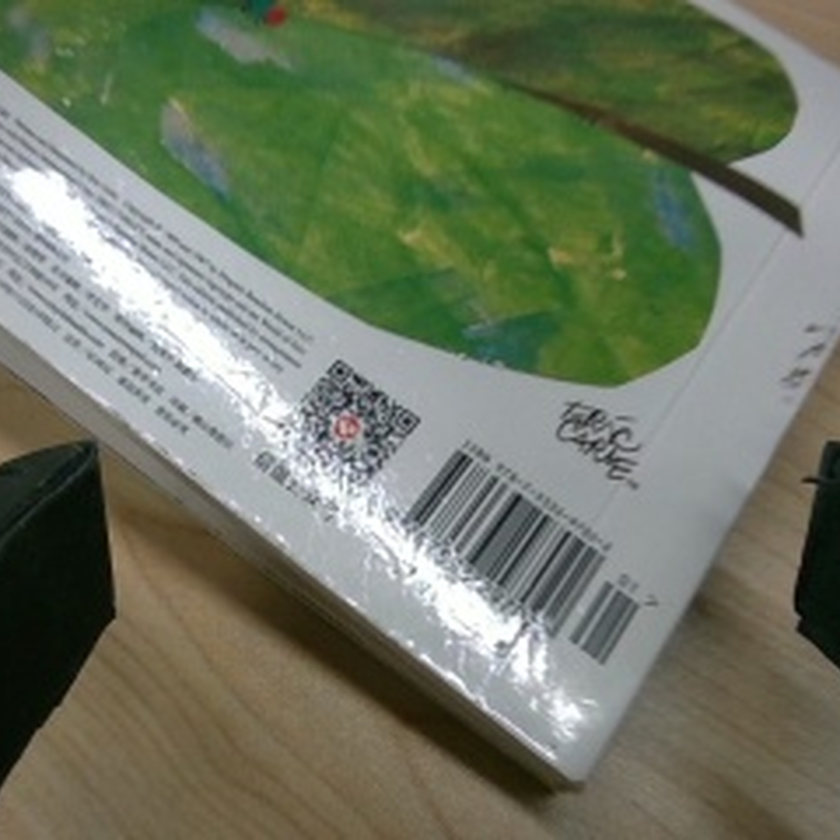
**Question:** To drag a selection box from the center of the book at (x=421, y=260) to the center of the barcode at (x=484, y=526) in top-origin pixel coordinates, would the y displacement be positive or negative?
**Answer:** positive

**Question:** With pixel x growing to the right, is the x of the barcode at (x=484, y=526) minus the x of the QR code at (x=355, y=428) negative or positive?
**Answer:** positive

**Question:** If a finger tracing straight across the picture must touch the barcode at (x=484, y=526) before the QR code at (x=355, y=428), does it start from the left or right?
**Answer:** right

